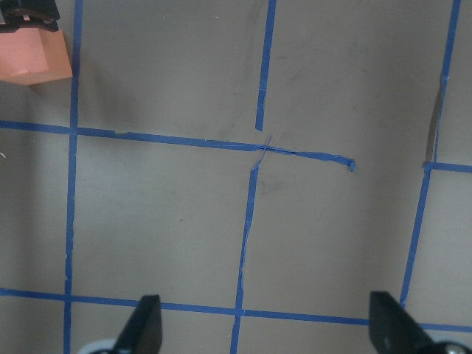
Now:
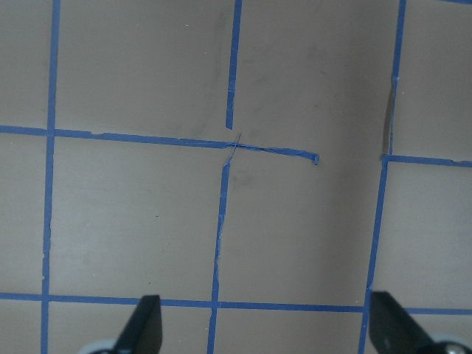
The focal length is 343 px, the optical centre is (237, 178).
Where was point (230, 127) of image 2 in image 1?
[260, 129]
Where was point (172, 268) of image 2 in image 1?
[196, 273]
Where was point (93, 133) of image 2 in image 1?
[116, 133]
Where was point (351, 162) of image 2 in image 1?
[390, 169]
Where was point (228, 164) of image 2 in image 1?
[256, 168]
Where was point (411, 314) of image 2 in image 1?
[447, 331]
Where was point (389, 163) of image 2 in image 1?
[432, 171]
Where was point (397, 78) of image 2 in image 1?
[446, 78]
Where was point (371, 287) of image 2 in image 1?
[404, 302]
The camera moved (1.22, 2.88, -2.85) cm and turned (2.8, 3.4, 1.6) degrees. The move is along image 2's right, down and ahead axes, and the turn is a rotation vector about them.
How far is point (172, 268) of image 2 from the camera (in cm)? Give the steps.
In image 1: (196, 273)
Lens distortion: small
Without the rotation = (196, 273) rotated by (-2.8, -3.4, -1.6) degrees = (177, 294)
Parallax in y = 294 − 268 = 26 px
Pixels from centre = 294 − 178 = 116 px
Depth = (focal length × move down − pixels from centre × move ahead) / parallax = (343 × 2.88 − 116 × (-2.85)) / 26 = (987.84 − (-330.6)) / 26 = 1318.44 / 26 = 50.7 cm
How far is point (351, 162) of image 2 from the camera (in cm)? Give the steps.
In image 1: (390, 169)
Lens distortion: small
Without the rotation = (390, 169) rotated by (-2.8, -3.4, -1.6) degrees = (366, 182)
Parallax in y = 182 − 162 = 20 px
Pixels from centre = 182 − 178 = 4 px
Depth = (focal length × move down − pixels from centre × move ahead) / parallax = (343 × 2.88 − 4 × (-2.85)) / 20 = (987.84 − (-11.4)) / 20 = 999.24 / 20 = 50.0 cm
